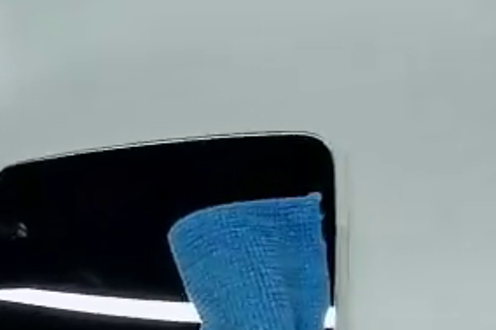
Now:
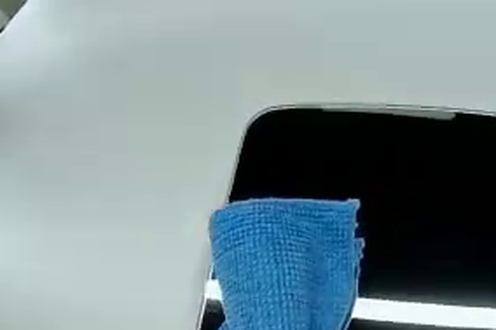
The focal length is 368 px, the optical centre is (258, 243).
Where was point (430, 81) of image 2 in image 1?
[99, 120]
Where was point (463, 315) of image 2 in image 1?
[60, 307]
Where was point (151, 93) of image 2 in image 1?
out of view
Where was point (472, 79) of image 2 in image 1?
[133, 109]
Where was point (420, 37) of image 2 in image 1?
[113, 79]
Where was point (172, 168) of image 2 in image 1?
out of view
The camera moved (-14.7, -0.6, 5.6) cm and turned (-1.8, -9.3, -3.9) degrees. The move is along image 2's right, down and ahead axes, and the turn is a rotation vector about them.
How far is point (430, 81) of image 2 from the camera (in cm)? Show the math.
Match in image 1: (99, 120)
Lens distortion: too large to triangulate
Depth: about 16.0 cm
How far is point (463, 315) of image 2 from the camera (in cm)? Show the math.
Match in image 1: (60, 307)
Lens distortion: too large to triangulate
Depth: about 11.9 cm
